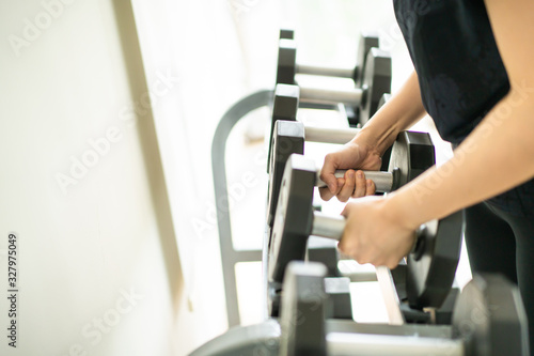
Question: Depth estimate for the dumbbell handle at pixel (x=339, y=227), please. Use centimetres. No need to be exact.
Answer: Approximately 91 centimetres.

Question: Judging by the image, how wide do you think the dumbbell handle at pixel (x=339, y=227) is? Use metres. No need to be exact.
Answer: Approximately 0.03 metres.

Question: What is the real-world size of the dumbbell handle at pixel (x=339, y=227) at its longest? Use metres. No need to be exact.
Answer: Approximately 0.14 metres.

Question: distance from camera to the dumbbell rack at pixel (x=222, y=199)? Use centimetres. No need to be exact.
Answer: Approximately 149 centimetres.

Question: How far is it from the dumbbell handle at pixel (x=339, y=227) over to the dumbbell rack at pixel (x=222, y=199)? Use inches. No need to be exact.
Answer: Approximately 24 inches.

